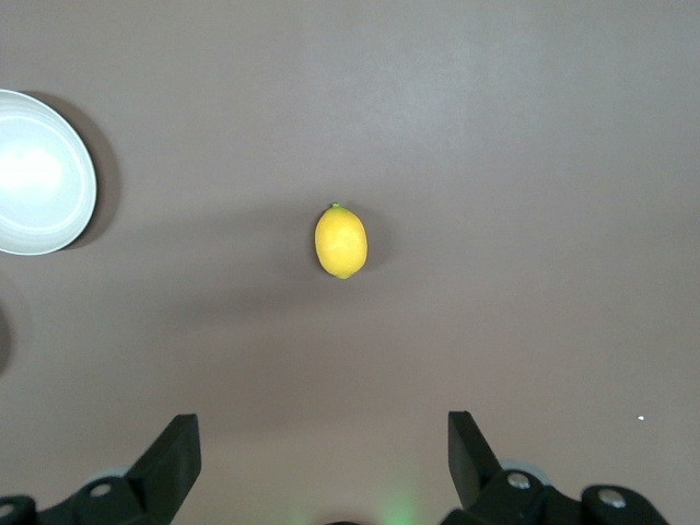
For alignment with the lemon near <341, 237>, how should the TCP move across and up or down in its own frame?
A: right: 0 cm / down: 5 cm
B: right: 0 cm / up: 5 cm

B

Is the lemon near <341, 237> beyond where the jaws end up after a 50 cm advance along their pointing direction?
A: No
B: Yes

A

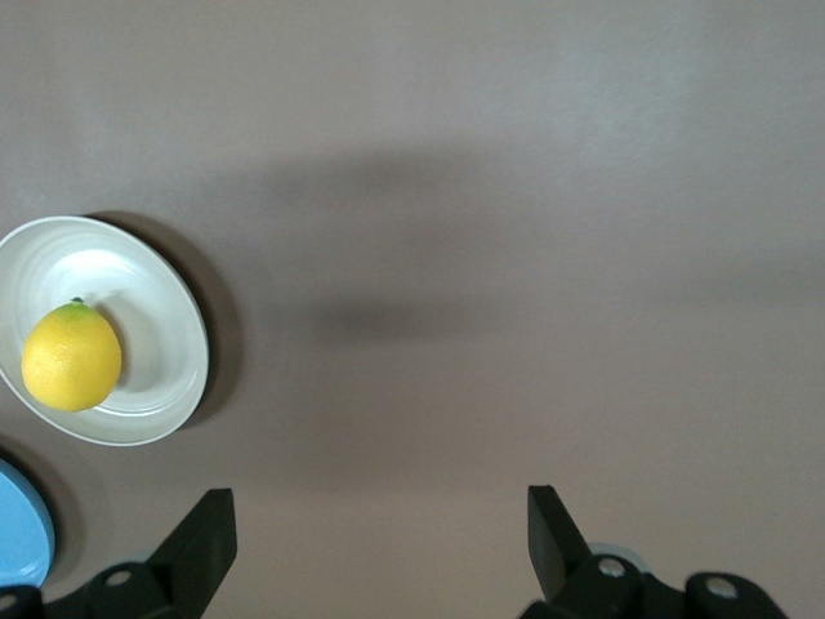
For alignment with the lemon near <72, 357>, how should the TCP move across and up or down in its own frame?
A: right: 25 cm / up: 0 cm
B: left: 25 cm / up: 0 cm

B

Is the plate near <56, 258> beyond where the jaws end up after a 10 cm advance along their pointing direction?
A: Yes
B: No

A

